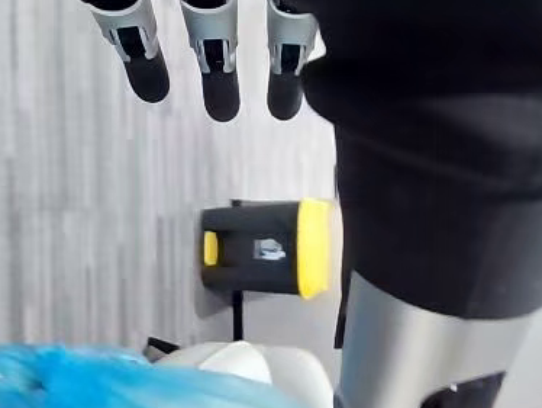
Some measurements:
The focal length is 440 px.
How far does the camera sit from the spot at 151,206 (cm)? 131 cm, roughly.
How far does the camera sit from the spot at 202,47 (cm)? 16 cm, roughly.
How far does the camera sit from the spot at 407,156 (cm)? 6 cm, roughly.
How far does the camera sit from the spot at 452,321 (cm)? 6 cm, roughly.
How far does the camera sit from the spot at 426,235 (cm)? 6 cm, roughly.
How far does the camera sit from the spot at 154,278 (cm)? 133 cm, roughly.
